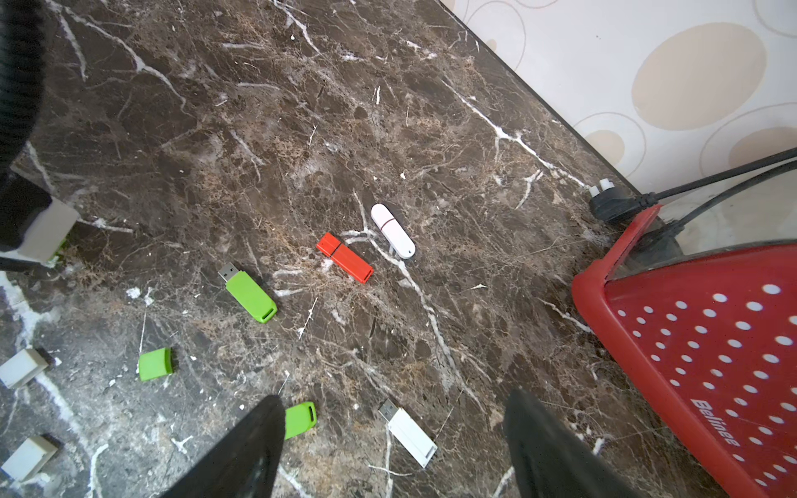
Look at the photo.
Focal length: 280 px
is the gripper right of the red drive located at column 330, row 246
=> yes
Please find the distance between the green USB drive located at column 245, row 289 and the gripper's fingertips.
=> 184 mm
Which way is the rounded white drive located at column 383, row 218 from the gripper, left or right?
=> left
